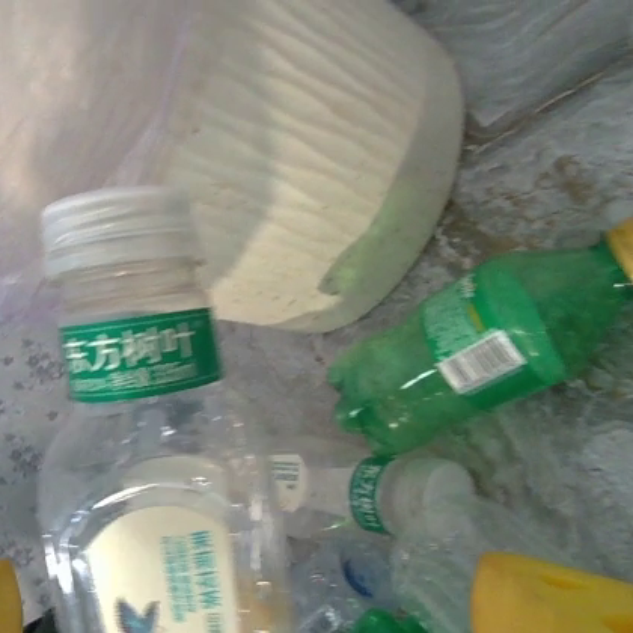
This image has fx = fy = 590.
How big is the green label located at column 139, row 357 along its longest side in mm? Leave out the unit.

36

Ignore everything else; how wide is the green label located at column 139, row 357 in mm? Leave out the unit.

18

What's the as-the-crow-flies distance from the barcode-labelled green bottle located at column 517, row 327 to the green label located at column 139, row 357 in mm? Leave out the unit.

165

Need the farther of the green label located at column 139, row 357 and the barcode-labelled green bottle located at column 517, row 327 from the camera.

barcode-labelled green bottle

